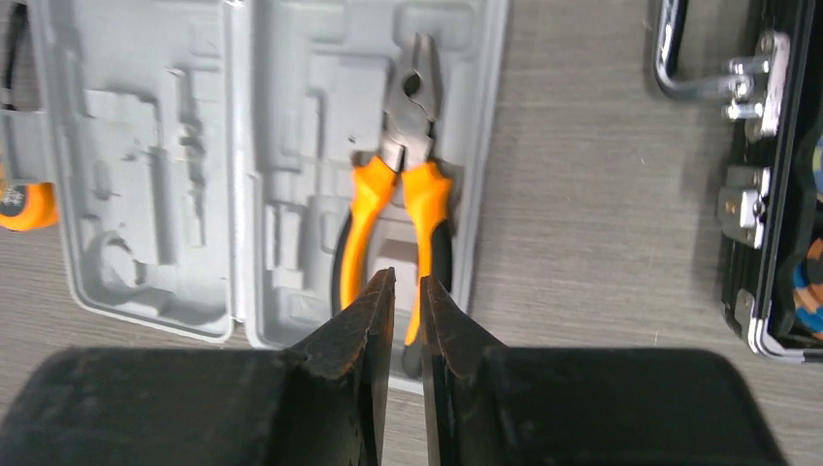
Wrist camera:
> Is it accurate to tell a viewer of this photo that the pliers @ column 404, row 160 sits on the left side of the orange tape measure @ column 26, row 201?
no
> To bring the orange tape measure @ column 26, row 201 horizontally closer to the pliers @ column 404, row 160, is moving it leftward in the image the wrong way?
yes
